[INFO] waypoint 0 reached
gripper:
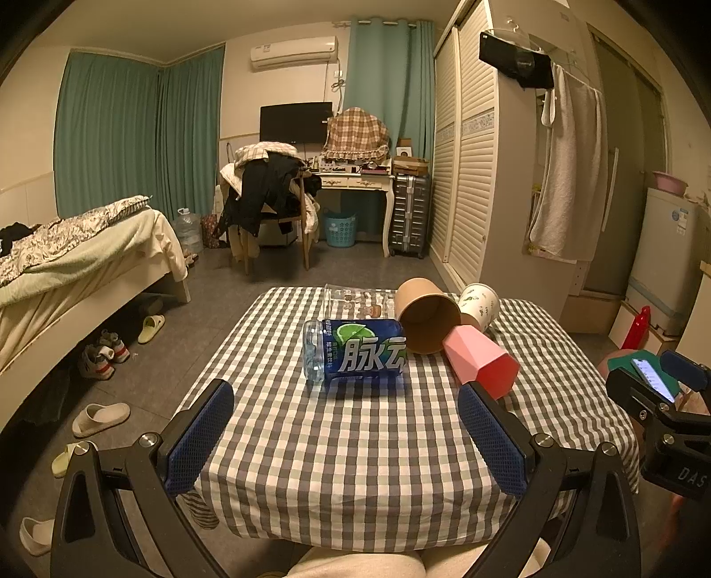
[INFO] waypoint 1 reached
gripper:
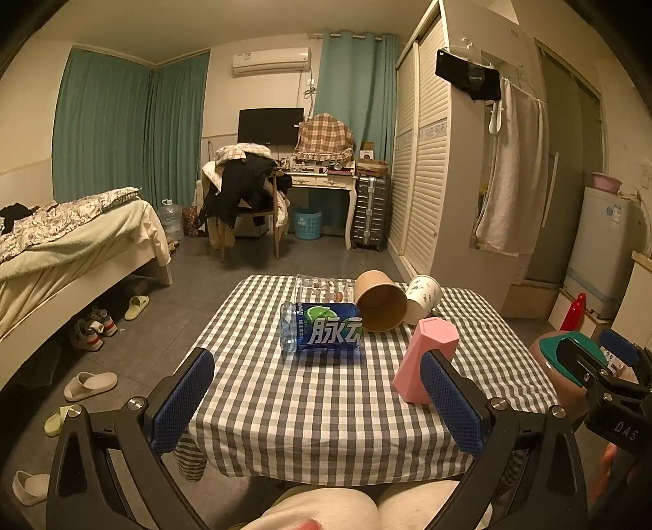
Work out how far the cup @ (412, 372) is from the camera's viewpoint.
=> It's 0.260 m away.
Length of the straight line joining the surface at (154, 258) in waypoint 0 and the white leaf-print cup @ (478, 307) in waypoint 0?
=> That's roughly 1.461 m.
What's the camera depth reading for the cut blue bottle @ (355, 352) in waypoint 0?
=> Roughly 0.281 m from the viewpoint.
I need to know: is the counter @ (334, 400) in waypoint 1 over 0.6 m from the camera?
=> no
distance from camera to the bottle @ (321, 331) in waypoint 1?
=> About 0.326 m.
